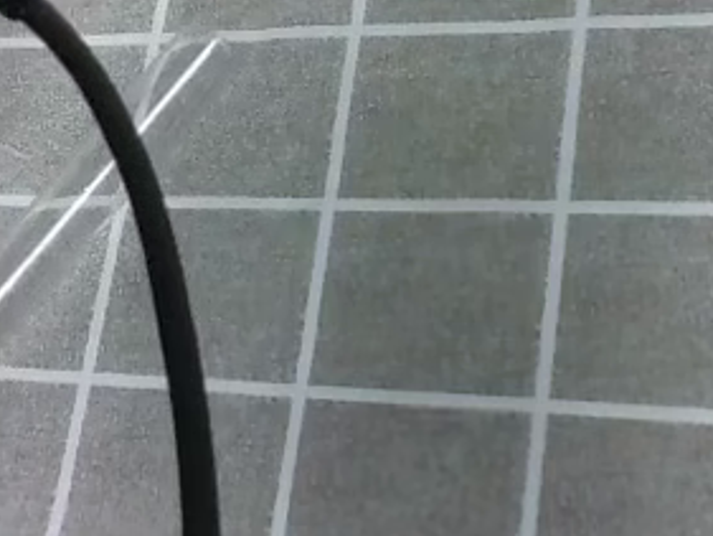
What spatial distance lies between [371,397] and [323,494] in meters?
0.020

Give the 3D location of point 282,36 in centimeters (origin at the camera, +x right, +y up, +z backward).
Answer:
(-1.6, 4.9, -32.6)

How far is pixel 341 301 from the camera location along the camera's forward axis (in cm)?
30.1

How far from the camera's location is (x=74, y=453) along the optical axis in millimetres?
309

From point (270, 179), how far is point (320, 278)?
0.026 meters

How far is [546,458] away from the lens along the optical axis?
277 mm

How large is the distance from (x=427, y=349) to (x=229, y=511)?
0.160ft

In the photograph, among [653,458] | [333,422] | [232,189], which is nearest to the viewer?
[653,458]

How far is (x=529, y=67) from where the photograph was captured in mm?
304

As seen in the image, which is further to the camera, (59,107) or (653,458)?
(59,107)

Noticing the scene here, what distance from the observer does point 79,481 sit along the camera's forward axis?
1.005 feet

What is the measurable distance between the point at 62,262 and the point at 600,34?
0.121 m

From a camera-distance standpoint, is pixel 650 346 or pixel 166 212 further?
pixel 166 212

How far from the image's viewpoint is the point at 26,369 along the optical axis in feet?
1.046

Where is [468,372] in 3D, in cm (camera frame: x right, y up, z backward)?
(2.1, -1.9, -28.8)

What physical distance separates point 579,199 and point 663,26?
3.8cm

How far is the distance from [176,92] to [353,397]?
0.082m

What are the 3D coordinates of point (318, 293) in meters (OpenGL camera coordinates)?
(-0.007, -0.005, -0.303)

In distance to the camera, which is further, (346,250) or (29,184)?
(29,184)

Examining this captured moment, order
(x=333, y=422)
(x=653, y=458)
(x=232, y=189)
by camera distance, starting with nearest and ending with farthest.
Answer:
(x=653, y=458) < (x=333, y=422) < (x=232, y=189)

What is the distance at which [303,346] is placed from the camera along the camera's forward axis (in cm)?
30.0

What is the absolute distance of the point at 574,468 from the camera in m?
0.275

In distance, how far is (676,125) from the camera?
290mm
